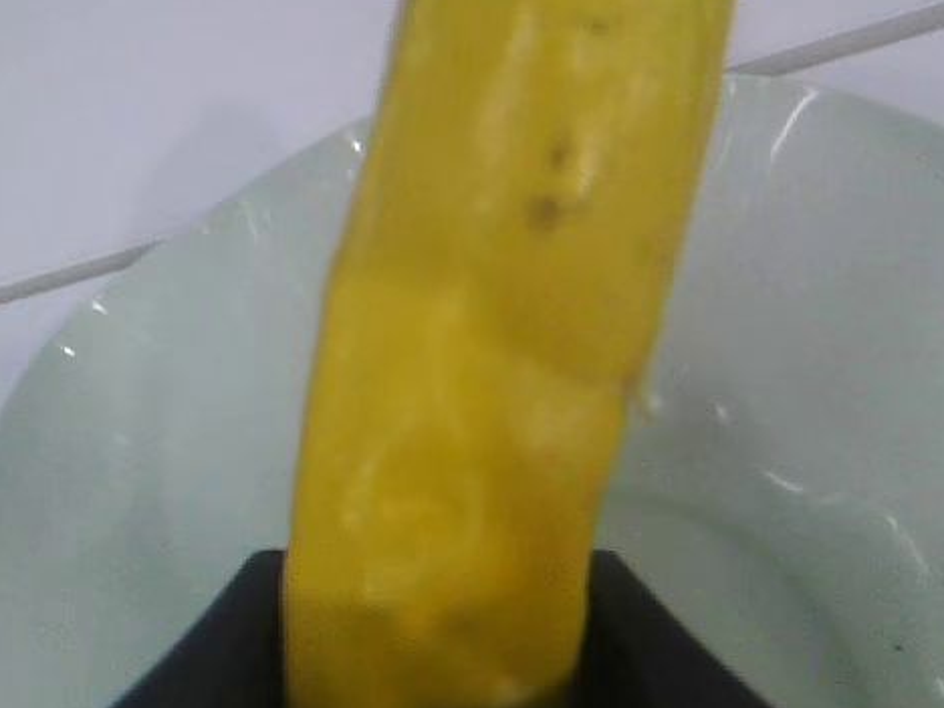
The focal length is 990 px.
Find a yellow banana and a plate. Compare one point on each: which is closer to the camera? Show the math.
Yellow banana: pixel (507, 259), depth ≈ 9.5 cm
Plate: pixel (834, 495), depth ≈ 19.1 cm
Comparison: 9.5 < 19.1
Answer: yellow banana
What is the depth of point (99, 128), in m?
0.264
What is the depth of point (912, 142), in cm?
17.0
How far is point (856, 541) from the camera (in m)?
0.188
